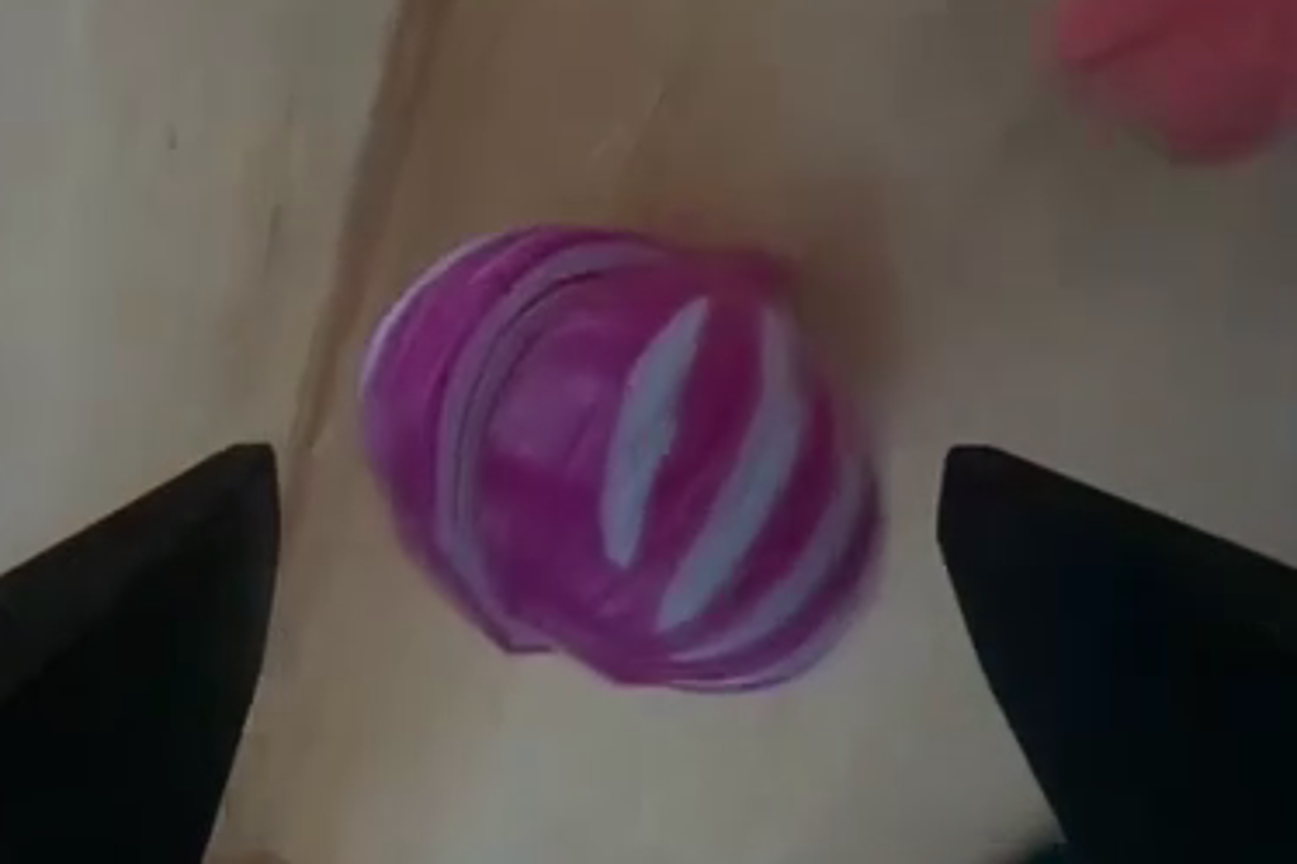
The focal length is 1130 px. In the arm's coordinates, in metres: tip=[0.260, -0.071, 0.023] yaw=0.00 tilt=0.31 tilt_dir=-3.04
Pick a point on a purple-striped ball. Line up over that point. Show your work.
Purple-striped ball: at (629, 459)
Spot straight below the gripper: (615, 509)
Error right in the image ≈ 0.002 m
Error up in the image ≈ 0.007 m
Image right, in the arm's axes = (cos(yaw), sin(yaw)) = (cos(0.00), sin(0.00)) = (1.000, 0.000)
Image up, in the arm's axes = (-sin(yaw), cos(yaw)) = (0.000, 1.000)
Move = error right × image right + error up × image up = 0.002 × (1.000, 0.000) + 0.007 × (0.000, 1.000) = (0.002, 0.007) m
New position = tip + move = (0.260, -0.071) + (0.002, 0.007) = (0.262, -0.064) m
Length of the move = √(0.002² + 0.007²) = 0.007 m
Lined up before the move (within 0.02 m)? 0.007 < 0.02, so yes
